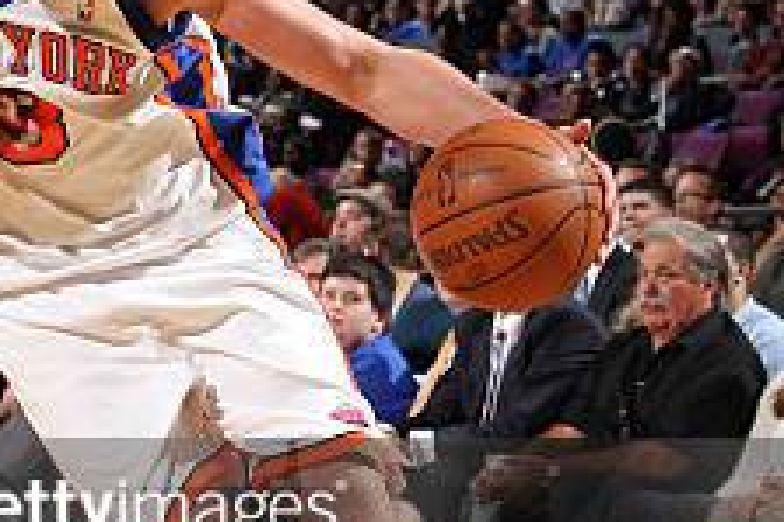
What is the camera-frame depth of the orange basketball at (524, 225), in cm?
374.0
